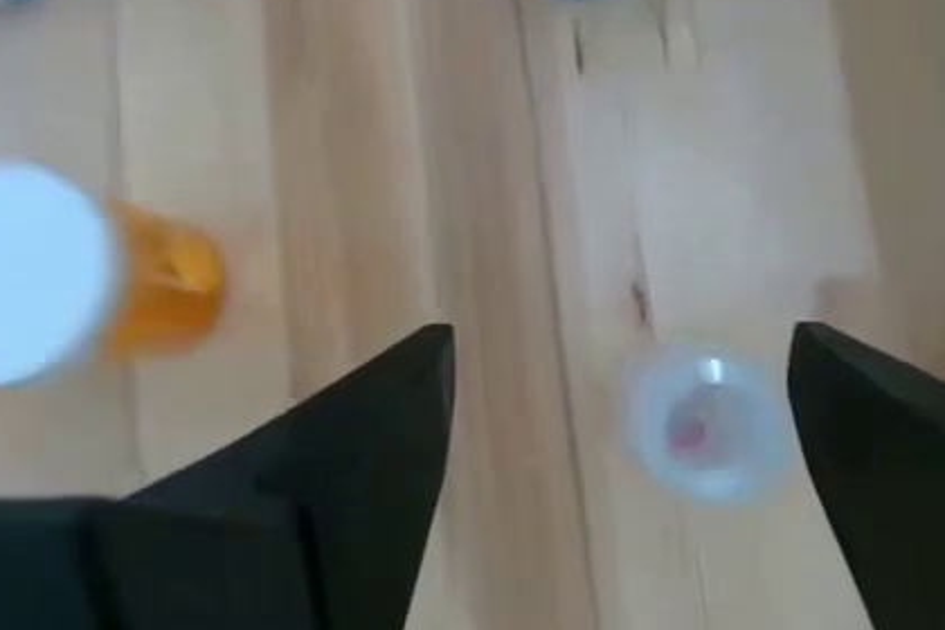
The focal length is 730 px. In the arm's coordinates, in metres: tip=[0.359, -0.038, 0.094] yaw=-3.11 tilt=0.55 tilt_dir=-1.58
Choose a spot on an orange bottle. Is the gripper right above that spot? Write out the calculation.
Orange bottle: at (23, 273)
Going straight down, the gripper lands at: (585, 364)
Gap right in the image ≈ -0.115 m
Gap up in the image ≈ 0.017 m
Image right, in the arm's axes = (cos(yaw), sin(yaw)) = (cos(-3.11), sin(-3.11)) = (-1.000, -0.032)
Image up, in the arm's axes = (-sin(yaw), cos(yaw)) = (0.032, -1.000)
Move = gap right × image right + gap up × image up = -0.115 × (-1.000, -0.032) + 0.017 × (0.032, -1.000) = (0.116, -0.013) m
Target = tip + move = (0.359, -0.038) + (0.116, -0.013) = (0.475, -0.051) m
Length of the move = √(0.116² + (-0.013)²) = 0.117 m
Lined up (within 0.02 m)? 0.117 ≥ 0.02, so no
